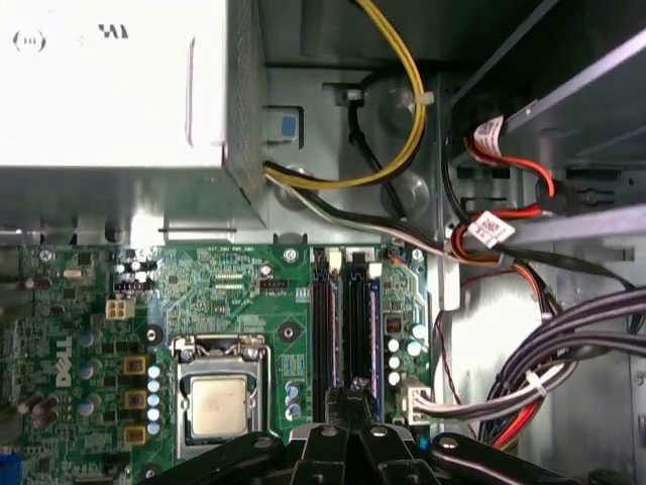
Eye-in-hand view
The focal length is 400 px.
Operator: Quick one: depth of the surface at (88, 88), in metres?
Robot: The surface at (88, 88) sits about 0.084 m away.
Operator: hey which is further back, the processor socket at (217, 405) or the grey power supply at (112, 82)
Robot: The processor socket is the more distant one.
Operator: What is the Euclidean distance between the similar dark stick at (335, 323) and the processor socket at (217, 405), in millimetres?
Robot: Around 77 mm.
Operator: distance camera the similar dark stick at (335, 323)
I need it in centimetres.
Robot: I'd say 22.0 cm.
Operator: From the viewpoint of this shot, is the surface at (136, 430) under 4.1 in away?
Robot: no
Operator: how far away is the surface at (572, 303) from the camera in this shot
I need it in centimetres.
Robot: The surface at (572, 303) sits about 19.1 cm away.
